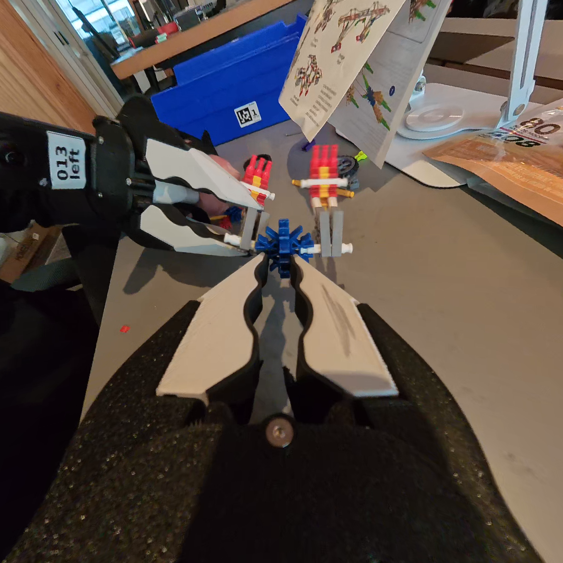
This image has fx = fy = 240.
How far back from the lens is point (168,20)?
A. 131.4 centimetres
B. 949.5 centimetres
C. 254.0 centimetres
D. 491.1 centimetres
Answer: C
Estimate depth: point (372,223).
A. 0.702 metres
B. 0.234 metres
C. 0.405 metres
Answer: B
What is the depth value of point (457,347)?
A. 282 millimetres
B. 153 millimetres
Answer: B
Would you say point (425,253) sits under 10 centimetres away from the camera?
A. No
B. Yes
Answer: A
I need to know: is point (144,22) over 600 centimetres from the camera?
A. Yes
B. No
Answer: B
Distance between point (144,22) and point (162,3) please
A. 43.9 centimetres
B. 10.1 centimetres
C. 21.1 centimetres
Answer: A
